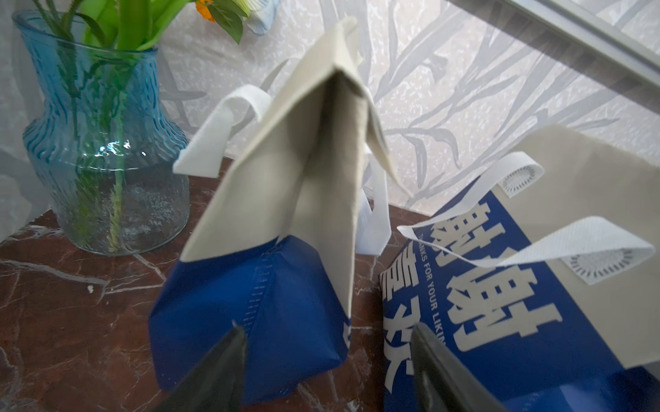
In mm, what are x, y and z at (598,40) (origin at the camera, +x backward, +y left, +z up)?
(-371, -435, 248)

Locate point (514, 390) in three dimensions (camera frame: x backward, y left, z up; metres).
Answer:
(-0.134, -0.109, -0.102)

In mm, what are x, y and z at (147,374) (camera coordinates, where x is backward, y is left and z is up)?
(-195, 153, -134)

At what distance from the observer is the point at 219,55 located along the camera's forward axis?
39.8 cm

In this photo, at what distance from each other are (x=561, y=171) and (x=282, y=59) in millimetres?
409

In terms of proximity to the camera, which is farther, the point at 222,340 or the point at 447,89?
the point at 447,89

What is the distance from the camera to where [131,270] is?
24.9 cm

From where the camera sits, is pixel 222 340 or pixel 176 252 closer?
pixel 222 340

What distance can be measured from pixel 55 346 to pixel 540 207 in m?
0.407

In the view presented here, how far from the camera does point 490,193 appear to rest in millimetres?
229

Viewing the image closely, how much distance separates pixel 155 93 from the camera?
0.226 meters

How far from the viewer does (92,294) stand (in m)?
0.223

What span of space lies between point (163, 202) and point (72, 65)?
0.427 ft

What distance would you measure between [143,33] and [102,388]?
0.263m

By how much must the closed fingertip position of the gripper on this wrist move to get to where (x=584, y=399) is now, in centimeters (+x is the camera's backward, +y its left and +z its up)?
(-1.9, -12.7, -3.9)

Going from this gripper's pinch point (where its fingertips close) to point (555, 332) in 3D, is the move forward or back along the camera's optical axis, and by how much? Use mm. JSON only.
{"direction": "forward", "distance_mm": 39}

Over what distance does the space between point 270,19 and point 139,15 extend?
182 mm

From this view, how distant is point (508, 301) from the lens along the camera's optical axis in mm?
164

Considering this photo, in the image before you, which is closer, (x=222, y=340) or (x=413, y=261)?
(x=222, y=340)

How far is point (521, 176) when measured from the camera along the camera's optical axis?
8.03 inches

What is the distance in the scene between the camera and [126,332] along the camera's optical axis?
210 mm

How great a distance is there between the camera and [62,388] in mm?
175

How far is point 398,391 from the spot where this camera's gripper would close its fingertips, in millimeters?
166

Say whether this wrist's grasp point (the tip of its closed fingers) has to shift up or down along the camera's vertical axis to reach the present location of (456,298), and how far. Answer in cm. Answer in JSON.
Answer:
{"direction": "down", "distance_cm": 2.4}

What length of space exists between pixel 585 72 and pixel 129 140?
2.374ft

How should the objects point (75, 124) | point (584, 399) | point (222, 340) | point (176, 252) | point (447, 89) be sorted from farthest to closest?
point (447, 89), point (176, 252), point (75, 124), point (584, 399), point (222, 340)

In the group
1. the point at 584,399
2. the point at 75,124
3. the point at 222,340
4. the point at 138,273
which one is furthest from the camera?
the point at 138,273
